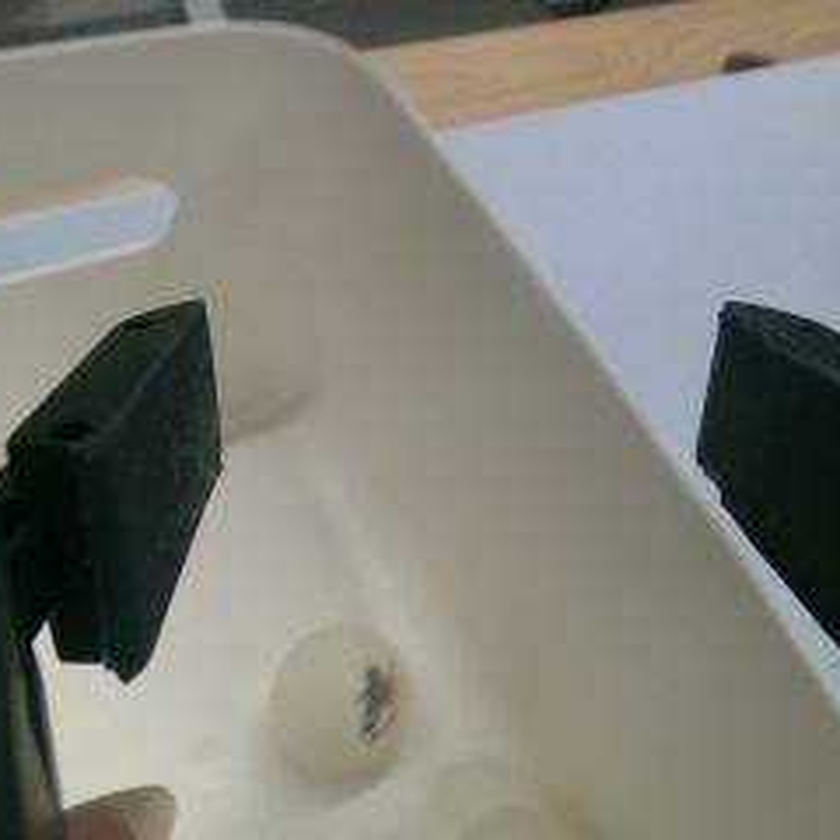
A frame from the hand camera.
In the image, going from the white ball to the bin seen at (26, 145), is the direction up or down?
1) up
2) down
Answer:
1
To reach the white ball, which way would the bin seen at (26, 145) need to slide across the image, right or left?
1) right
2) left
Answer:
1
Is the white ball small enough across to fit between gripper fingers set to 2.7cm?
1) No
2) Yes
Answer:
1
